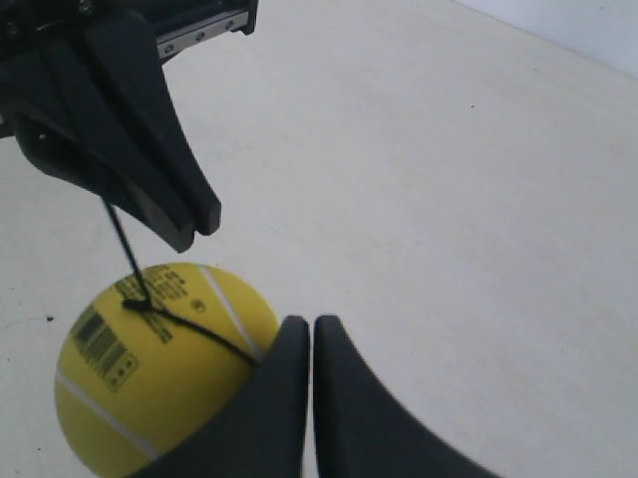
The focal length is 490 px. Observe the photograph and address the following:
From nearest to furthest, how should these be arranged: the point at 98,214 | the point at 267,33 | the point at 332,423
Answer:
the point at 332,423 → the point at 98,214 → the point at 267,33

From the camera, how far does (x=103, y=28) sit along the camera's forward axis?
0.465 feet

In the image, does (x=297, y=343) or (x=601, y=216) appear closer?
(x=297, y=343)

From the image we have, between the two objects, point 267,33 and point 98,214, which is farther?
point 267,33

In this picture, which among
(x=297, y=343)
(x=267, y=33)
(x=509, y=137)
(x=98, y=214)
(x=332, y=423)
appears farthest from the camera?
(x=267, y=33)

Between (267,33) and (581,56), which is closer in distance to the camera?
(581,56)

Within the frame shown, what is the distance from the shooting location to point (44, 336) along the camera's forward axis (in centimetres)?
28.1

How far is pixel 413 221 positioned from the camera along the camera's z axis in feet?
1.097

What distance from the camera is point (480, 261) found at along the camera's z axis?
30.7 centimetres

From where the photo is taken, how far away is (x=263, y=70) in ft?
1.633

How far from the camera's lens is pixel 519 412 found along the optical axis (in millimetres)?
239

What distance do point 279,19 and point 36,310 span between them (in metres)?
0.429

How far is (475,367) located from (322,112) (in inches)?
10.32

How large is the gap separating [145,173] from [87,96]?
0.026m

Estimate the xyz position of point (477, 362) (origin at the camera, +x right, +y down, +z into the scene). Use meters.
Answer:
(0.083, 0.075, 0.258)

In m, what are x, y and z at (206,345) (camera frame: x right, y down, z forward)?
(-0.023, 0.026, 0.102)

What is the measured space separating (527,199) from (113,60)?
29.1 cm

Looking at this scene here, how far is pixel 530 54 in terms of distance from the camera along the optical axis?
49.7cm

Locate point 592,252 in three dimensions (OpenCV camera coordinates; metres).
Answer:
(0.171, 0.021, 0.308)

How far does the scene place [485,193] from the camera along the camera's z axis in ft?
1.154

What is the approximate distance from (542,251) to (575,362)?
0.078 m

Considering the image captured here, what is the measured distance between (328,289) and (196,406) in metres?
0.202

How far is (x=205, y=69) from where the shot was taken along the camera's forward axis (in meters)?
0.503
